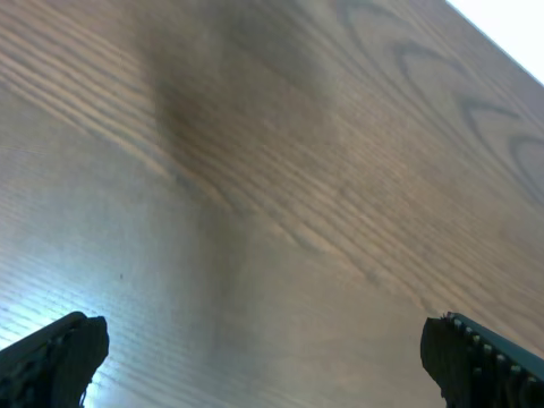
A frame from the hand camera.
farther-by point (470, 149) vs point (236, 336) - 11.0 cm
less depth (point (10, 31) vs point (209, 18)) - point (10, 31)
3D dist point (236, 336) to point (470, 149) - 35.3 cm
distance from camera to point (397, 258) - 40.7 cm
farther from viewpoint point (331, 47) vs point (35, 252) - point (331, 47)
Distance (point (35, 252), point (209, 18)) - 25.4 cm
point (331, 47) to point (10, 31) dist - 29.0 cm
